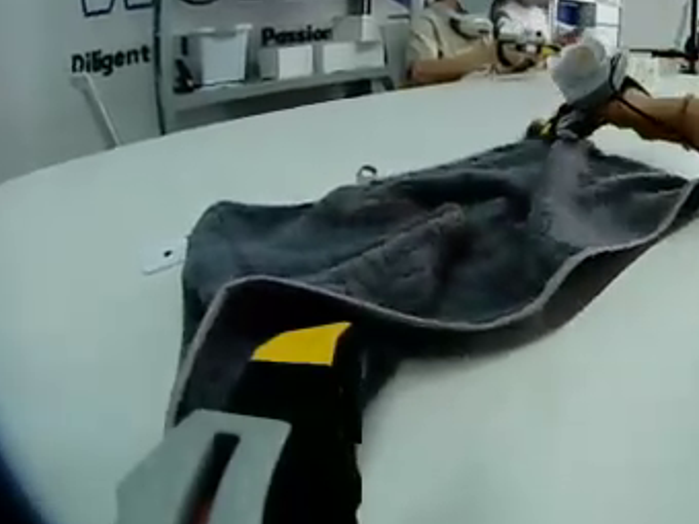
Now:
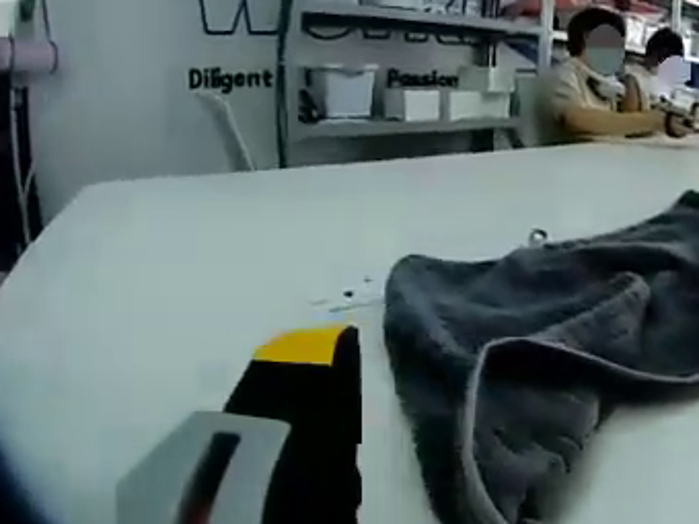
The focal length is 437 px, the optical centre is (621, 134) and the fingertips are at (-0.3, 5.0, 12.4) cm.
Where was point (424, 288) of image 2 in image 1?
[227, 236]
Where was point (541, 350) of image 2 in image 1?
[298, 293]
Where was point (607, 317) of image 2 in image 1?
[398, 254]
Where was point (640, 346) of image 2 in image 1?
[439, 285]
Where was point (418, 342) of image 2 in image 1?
[203, 292]
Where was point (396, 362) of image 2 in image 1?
[192, 318]
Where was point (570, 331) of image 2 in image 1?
[352, 272]
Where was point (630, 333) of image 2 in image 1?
[426, 271]
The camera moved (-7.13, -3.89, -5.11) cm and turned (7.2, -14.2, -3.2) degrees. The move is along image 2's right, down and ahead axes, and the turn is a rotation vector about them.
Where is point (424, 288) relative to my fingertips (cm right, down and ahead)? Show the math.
Same point in image 1: (227, 236)
Lens distortion: too large to triangulate
Depth: about 32.4 cm
Right of the camera: about -16.5 cm
Down from the camera: about 12.9 cm
Offset = (right, down, depth) - fingertips = (-16.5, 12.9, 32.4) - (-0.3, 5.0, 12.4) = (-16.2, 7.9, 20.0) cm
If I closed now, would that point be between the fingertips? no
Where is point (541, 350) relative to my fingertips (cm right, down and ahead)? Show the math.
Same point in image 1: (298, 293)
Lens distortion: too large to triangulate
Depth: about 23.4 cm
Right of the camera: about -4.7 cm
Down from the camera: about 12.8 cm
Offset = (right, down, depth) - fingertips = (-4.7, 12.8, 23.4) - (-0.3, 5.0, 12.4) = (-4.4, 7.8, 11.0) cm
If I closed now, would that point be between the fingertips? no
